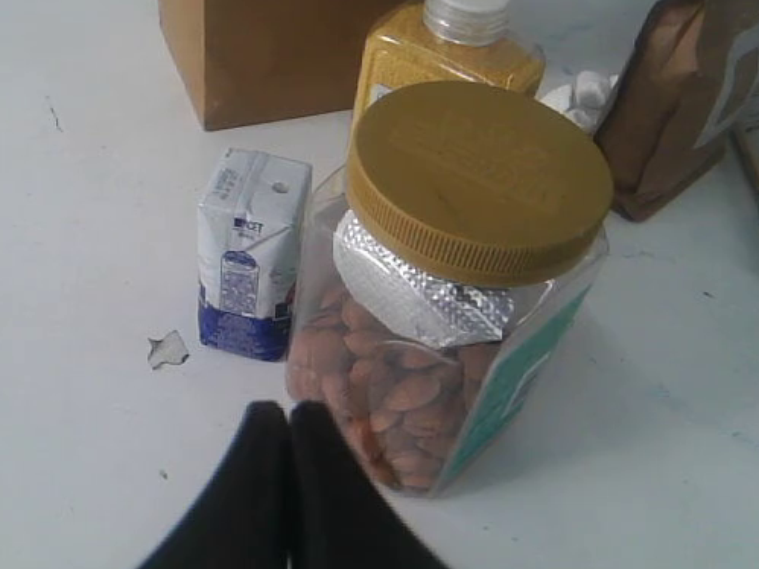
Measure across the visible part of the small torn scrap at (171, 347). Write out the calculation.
Actual span ≈ 2.0 cm
Endpoints: (147, 353), (186, 345)
Span in the image = √((186 − 147)² + (353 − 345)²) = 40 px
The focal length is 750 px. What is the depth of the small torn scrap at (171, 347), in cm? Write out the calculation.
Distance from the camera = focal length × actual span / span in the image = 750 × 2.0 / 40 = 37.5 cm
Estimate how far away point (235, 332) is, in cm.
37.0
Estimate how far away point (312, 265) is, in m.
0.305
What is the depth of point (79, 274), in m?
0.414
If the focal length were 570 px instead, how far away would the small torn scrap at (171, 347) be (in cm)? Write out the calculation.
Distance from the camera = focal length × actual span / span in the image = 570 × 2.0 / 40 = 28.5 cm
